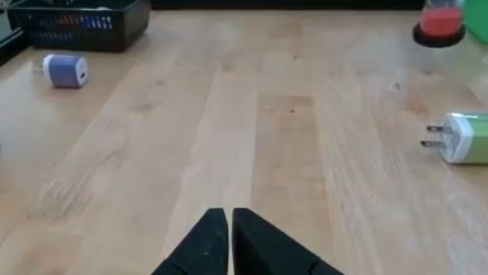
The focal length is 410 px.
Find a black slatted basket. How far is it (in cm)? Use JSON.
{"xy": [72, 18], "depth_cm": 47.3}
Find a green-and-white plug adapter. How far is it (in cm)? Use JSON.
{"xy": [475, 141], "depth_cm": 25.7}
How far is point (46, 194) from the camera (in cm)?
27.1
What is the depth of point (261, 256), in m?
0.078
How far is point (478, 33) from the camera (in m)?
0.458
